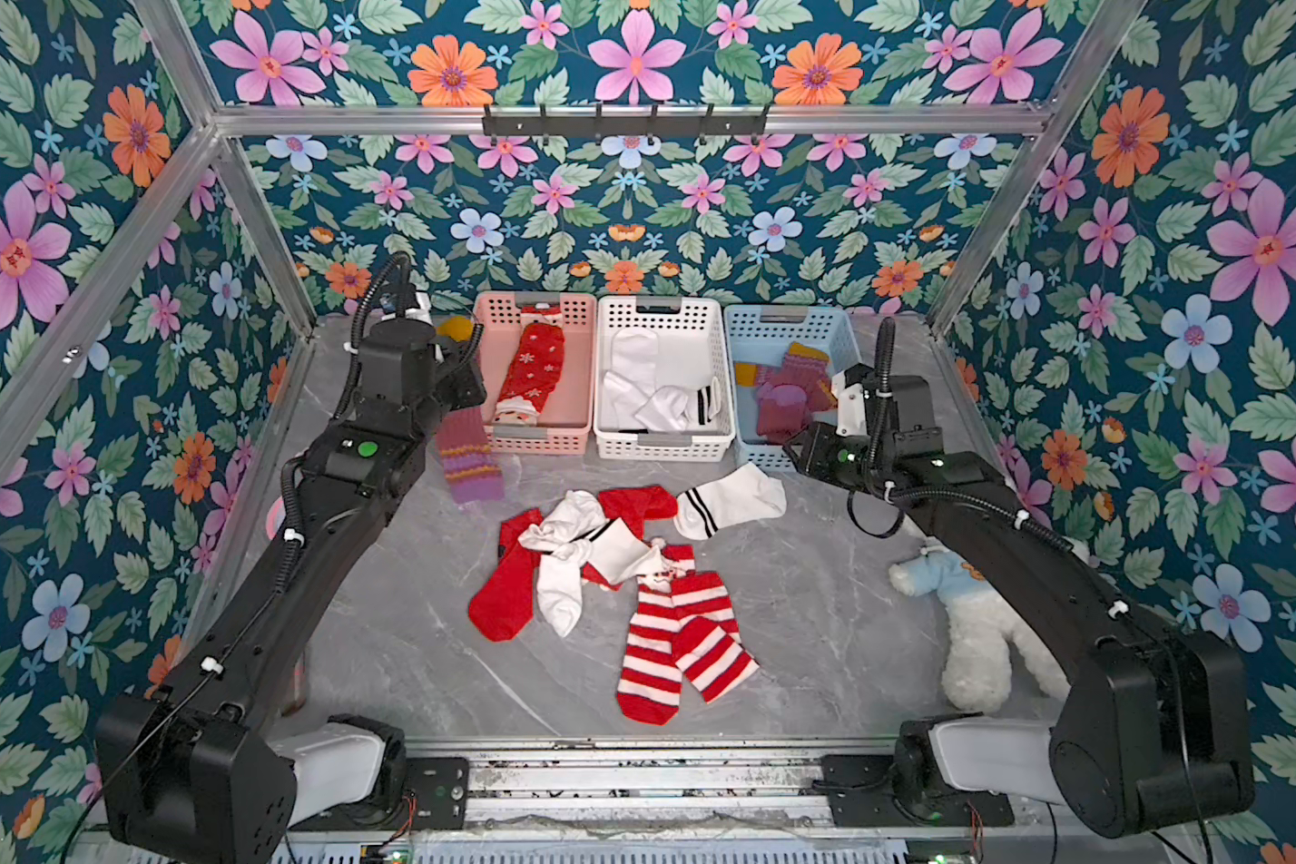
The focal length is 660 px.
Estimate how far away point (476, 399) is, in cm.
70.3
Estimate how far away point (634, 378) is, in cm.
112.6
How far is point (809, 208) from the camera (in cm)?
109.0
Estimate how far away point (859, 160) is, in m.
1.019
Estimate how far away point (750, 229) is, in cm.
112.1
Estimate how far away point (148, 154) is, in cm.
84.9
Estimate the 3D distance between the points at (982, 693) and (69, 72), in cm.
123.3
